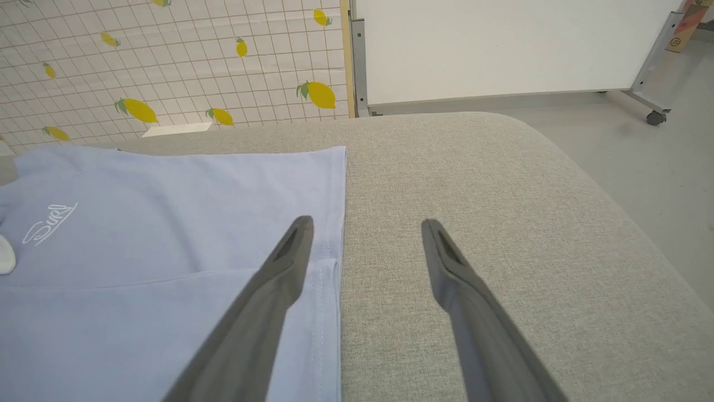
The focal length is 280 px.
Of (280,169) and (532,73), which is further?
(532,73)

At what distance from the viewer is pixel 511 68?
3.416ft

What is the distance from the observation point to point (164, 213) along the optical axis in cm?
27.9

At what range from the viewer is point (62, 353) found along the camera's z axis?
0.611 feet

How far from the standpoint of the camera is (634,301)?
0.672 feet

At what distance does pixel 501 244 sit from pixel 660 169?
1.052 m

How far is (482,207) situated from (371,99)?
0.919 m

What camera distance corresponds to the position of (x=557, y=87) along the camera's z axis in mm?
1109

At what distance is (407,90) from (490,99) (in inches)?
13.98

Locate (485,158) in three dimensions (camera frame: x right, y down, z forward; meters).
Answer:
(0.159, -0.051, 0.339)

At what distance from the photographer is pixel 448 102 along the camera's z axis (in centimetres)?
112.6

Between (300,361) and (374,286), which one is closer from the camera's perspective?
(300,361)

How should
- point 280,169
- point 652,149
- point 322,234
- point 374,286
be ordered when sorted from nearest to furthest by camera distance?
point 374,286
point 322,234
point 280,169
point 652,149

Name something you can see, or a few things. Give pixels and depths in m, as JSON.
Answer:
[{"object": "garment", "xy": [167, 250], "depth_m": 0.245}]

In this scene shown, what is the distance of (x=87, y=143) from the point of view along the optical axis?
3.103 feet

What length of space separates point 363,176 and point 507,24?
996 mm

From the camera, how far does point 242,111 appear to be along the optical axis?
909 millimetres

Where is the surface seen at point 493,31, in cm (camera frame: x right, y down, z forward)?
(48.0, -59.2, 94.8)
